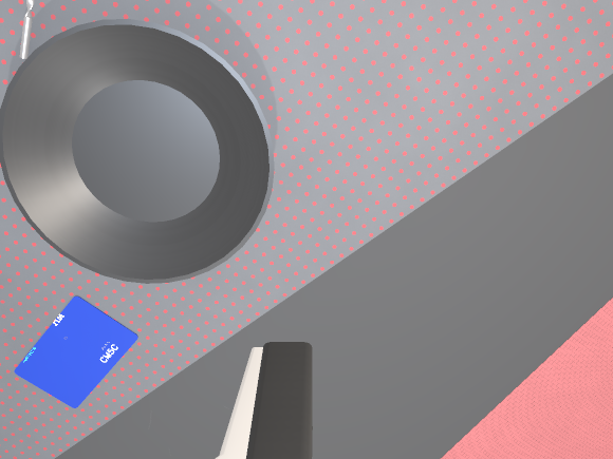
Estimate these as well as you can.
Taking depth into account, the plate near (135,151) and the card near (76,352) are 16.5 centimeters apart.
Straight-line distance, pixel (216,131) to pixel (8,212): 15.2 centimeters.
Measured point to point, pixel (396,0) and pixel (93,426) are 38.3 centimeters apart.
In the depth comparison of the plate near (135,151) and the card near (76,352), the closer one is the plate.
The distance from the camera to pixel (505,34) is 35.3 centimeters.
